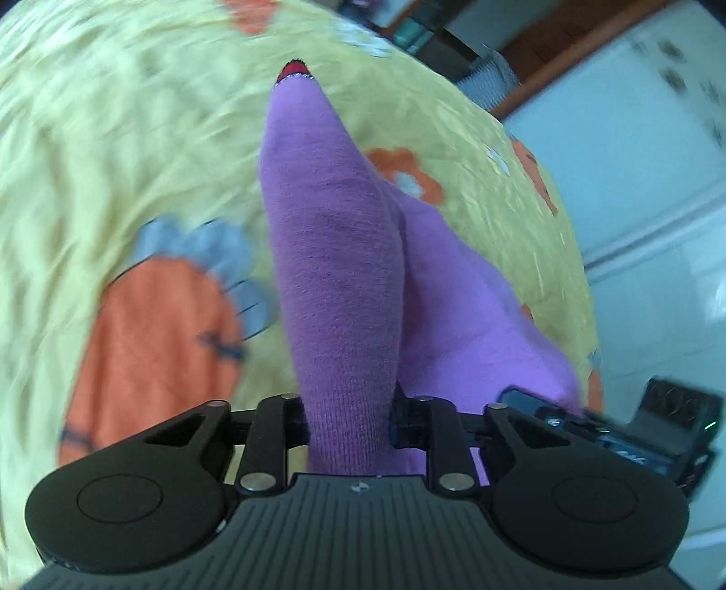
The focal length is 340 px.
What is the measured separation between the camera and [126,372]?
14.6cm

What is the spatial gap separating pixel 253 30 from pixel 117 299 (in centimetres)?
34.1

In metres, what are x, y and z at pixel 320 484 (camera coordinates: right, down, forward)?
(-0.008, 0.036, 0.060)

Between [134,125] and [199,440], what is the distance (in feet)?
0.75

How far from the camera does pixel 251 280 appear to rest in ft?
0.68

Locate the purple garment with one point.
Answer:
[340, 282]

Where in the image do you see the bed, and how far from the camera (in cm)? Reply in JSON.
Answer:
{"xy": [114, 136], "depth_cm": 16.7}

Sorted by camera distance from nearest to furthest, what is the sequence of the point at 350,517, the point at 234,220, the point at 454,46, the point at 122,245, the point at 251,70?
the point at 350,517 → the point at 122,245 → the point at 234,220 → the point at 251,70 → the point at 454,46

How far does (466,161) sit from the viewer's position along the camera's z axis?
420 mm

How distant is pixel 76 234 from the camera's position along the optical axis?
144 mm

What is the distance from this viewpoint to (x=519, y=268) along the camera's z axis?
40.5 cm

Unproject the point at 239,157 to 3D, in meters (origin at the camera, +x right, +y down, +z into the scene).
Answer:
(-0.089, -0.110, 0.225)

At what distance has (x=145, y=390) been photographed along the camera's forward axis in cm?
15.0

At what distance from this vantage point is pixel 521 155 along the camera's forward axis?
0.58m

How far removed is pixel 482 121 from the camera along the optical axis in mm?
524

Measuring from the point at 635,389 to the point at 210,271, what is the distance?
35.34 inches

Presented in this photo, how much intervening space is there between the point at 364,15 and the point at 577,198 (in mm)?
1610

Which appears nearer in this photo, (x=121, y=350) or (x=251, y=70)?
(x=121, y=350)

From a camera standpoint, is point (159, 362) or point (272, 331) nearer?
point (159, 362)
